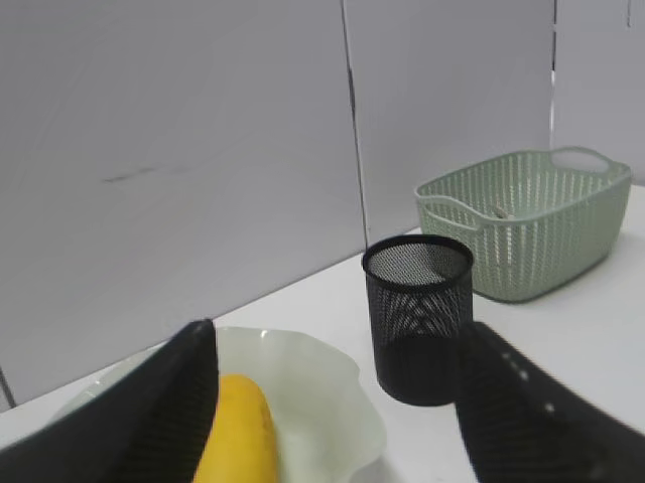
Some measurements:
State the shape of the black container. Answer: It is a cylinder with an open round top.
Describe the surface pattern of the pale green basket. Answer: It is covered in a grid of small holes.
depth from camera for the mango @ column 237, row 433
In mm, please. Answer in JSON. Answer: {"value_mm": 292}
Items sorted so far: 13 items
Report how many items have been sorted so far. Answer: So far, 13 items have been sorted.
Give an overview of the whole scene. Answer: A white table holds a pale dish with a yellow object in it, a black container and a light green basket. Grey panels stand behind the table. Two dark, blurry gripper fingers reach in from the bottom of the view.
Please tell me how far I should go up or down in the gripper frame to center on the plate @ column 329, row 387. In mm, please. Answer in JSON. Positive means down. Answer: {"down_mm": 150}
